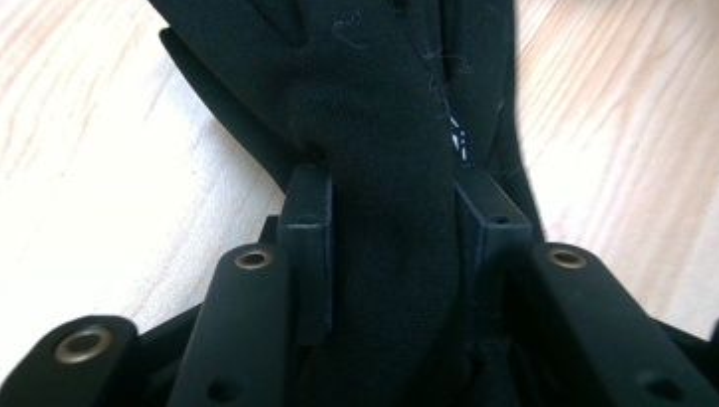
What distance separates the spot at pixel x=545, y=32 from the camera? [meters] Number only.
0.151
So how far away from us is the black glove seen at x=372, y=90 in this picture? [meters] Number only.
0.100
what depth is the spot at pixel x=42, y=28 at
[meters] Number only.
0.133
